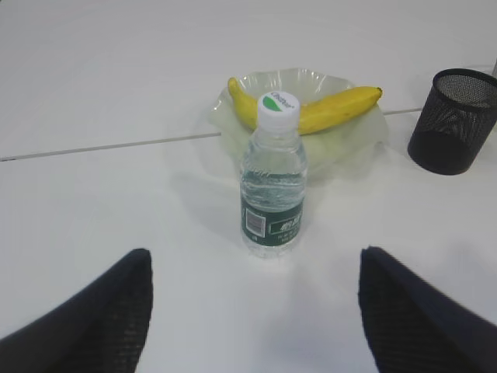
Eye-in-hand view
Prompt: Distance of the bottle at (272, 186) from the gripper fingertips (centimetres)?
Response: The fingertips are 19.6 cm from the bottle at (272, 186).

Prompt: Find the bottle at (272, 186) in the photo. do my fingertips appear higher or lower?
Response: In the photo, the fingertips appear lower than the bottle at (272, 186).

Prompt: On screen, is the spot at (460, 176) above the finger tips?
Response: Yes.

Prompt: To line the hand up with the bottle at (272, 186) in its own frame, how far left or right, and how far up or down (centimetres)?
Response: The in-plane displacement from the gripper axis to the bottle at (272, 186) amounts to 1.6 cm to the right and 5.0 cm down.

